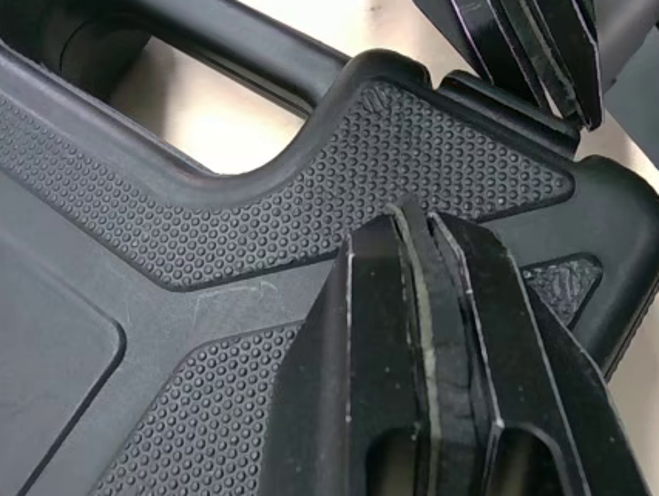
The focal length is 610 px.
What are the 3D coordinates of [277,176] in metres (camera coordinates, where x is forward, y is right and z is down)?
(0.115, -0.010, -0.014)

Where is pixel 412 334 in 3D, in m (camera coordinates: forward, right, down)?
(0.064, 0.009, 0.009)

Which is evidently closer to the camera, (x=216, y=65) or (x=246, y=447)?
(x=246, y=447)

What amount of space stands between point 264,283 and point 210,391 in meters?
0.020

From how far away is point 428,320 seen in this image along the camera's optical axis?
0.217 feet

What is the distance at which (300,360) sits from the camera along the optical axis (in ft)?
0.220

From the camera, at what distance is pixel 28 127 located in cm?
13.2

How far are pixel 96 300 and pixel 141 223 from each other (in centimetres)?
1.6

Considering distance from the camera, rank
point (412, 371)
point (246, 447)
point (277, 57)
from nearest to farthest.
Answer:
point (412, 371) → point (246, 447) → point (277, 57)

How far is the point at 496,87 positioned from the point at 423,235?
0.048m

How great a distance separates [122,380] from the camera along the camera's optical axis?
4.21 inches

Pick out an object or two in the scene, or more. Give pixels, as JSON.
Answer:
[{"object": "handle cutout", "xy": [207, 90]}]

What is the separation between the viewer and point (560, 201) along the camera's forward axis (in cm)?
10.2

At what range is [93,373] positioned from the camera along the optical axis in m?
0.110

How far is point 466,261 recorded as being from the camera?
7.3cm

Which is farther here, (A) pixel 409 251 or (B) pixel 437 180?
(B) pixel 437 180

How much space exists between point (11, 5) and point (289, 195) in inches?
3.74

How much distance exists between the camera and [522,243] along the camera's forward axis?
0.332ft
